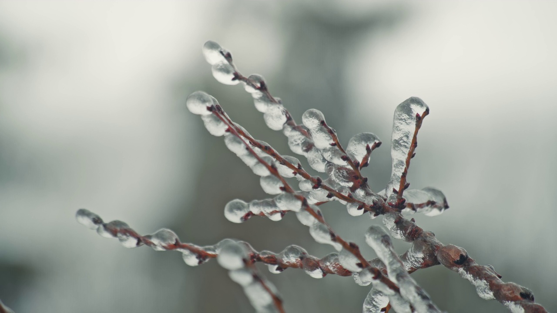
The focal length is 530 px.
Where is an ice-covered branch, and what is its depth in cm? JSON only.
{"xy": [212, 251], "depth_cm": 15.1}
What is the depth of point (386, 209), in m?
0.15
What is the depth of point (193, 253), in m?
0.15
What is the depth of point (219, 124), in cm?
14.4
